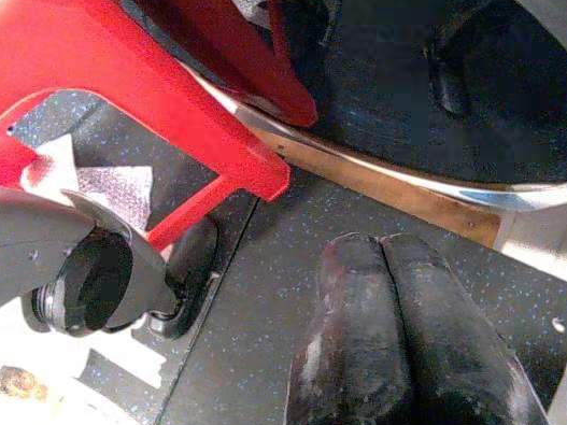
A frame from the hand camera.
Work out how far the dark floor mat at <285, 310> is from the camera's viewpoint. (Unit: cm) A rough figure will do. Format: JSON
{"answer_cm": 64}
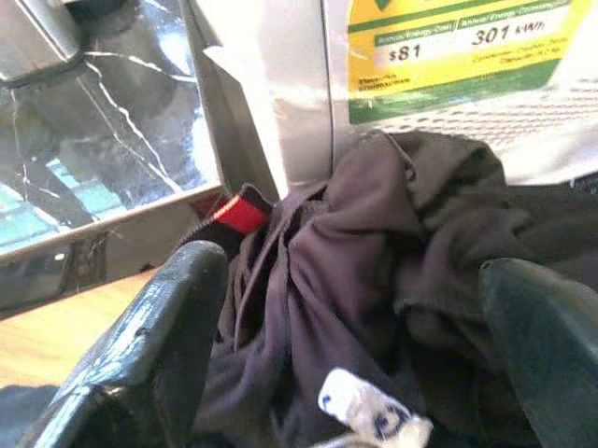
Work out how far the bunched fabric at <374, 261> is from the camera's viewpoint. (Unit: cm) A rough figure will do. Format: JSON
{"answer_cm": 14}
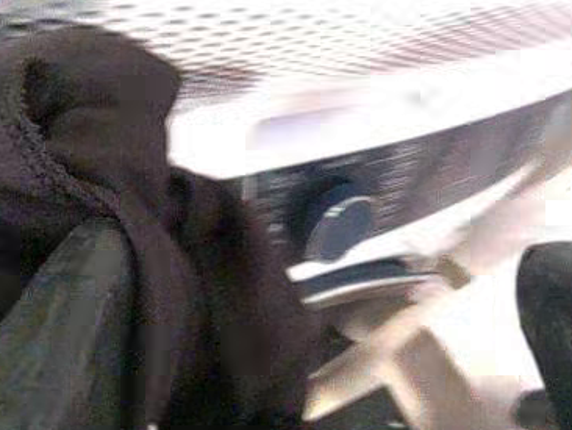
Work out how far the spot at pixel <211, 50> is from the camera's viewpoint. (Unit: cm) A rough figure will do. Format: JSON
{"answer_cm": 20}
